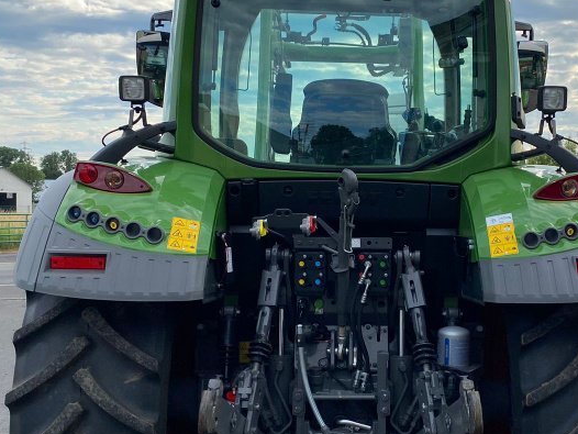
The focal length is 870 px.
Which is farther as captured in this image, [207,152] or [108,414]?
[207,152]

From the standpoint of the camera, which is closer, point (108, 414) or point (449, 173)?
point (108, 414)

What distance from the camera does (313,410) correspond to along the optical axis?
3259mm

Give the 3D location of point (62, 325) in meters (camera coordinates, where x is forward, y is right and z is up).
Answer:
(3.24, -0.82, -0.40)

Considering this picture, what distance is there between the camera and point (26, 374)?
321 centimetres

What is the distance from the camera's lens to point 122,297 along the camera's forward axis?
310 cm

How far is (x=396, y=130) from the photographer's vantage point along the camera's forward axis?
3.88 meters

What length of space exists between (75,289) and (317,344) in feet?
3.38

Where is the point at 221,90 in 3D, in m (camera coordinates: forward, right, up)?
(3.90, -0.30, 0.56)

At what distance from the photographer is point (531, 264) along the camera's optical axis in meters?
3.11

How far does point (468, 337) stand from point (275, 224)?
941 mm

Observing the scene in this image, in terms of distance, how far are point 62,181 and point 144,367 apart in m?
0.88

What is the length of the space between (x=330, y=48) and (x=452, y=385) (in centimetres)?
163

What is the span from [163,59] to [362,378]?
2.22 m

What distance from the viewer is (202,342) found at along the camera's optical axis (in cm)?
391

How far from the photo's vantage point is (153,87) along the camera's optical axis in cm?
472

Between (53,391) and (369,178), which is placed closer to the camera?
(53,391)

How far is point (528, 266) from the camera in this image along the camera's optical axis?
10.2 feet

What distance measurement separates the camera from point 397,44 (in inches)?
156

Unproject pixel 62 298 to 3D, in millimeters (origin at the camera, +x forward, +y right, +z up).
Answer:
(3293, -832, -301)

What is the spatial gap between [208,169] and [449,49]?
4.00 feet
